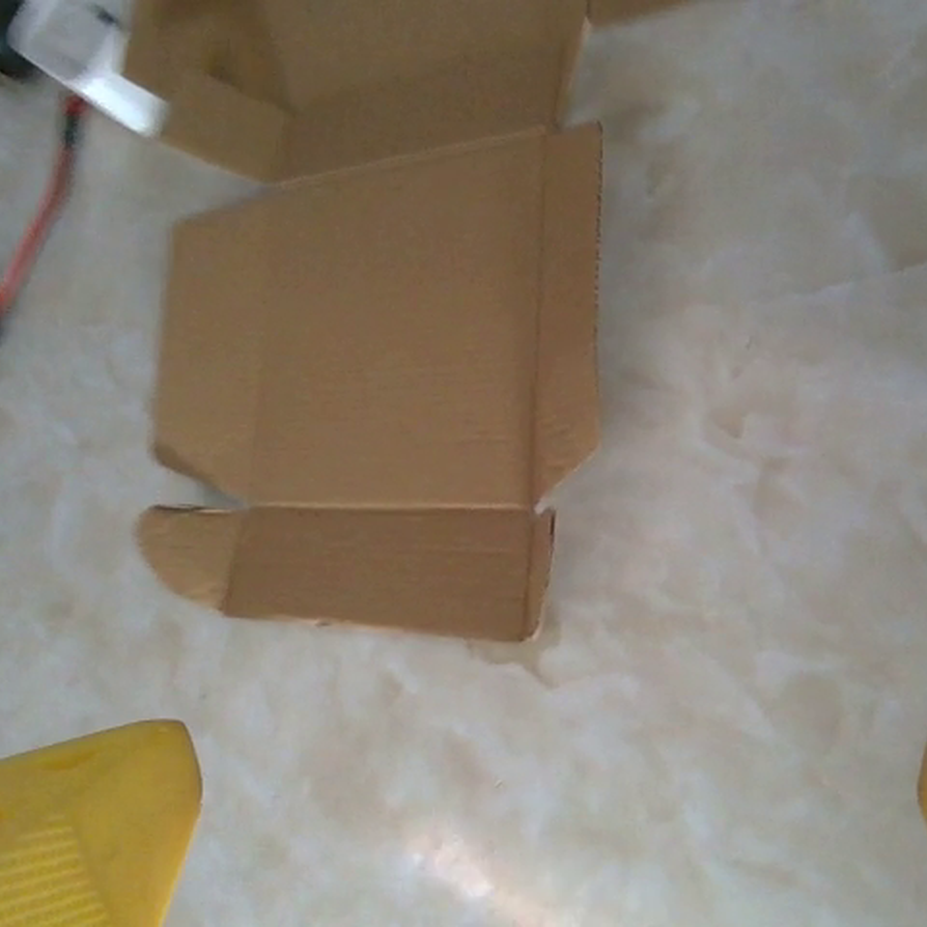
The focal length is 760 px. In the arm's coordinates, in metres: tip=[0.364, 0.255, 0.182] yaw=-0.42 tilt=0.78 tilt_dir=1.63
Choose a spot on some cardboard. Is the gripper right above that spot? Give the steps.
Cardboard: at (377, 375)
Spot straight below the gripper: (774, 688)
Offset right in the picture ≈ -0.156 m
Offset up in the picture ≈ 0.127 m
Picture right, in the arm's axes = (cos(yaw), sin(yaw)) = (cos(-0.42), sin(-0.42)) = (0.913, -0.408)
Picture up, in the arm's axes = (-sin(yaw), cos(yaw)) = (0.408, 0.913)
Move = offset right * picture right + offset up * picture up = -0.156 * (0.913, -0.408) + 0.127 * (0.408, 0.913) = (-0.091, 0.180) m
Target = tip + move = (0.364, 0.255) + (-0.091, 0.180) = (0.273, 0.435) m
Distance to move = sqrt((-0.091)^2 + 0.180^2) = 0.202 m
Lined up (within 0.02 m)? 0.202 >= 0.02, so no
